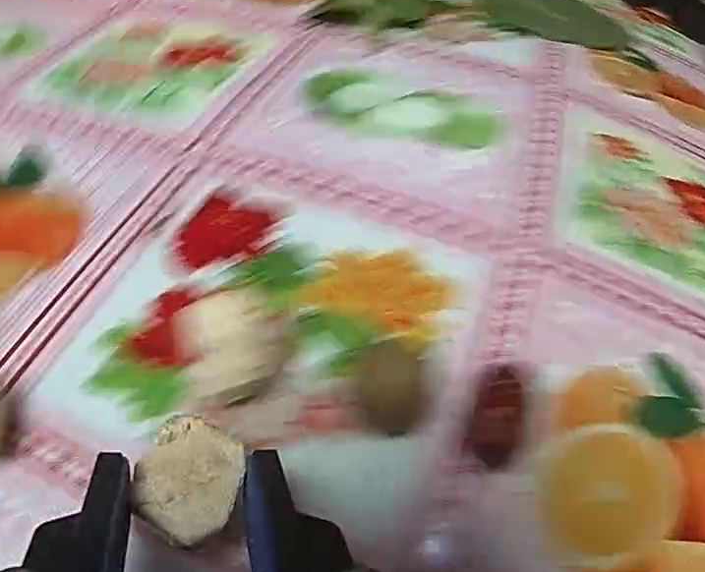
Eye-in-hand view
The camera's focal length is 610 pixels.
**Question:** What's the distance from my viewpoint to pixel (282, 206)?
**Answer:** 20.1 centimetres

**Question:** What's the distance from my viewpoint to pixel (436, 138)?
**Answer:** 23.6 centimetres

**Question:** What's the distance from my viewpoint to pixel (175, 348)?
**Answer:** 16.0 centimetres

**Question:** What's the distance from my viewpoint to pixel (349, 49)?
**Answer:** 28.5 centimetres

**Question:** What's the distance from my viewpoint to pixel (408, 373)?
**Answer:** 14.1 centimetres

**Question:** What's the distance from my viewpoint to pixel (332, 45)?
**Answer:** 28.7 centimetres

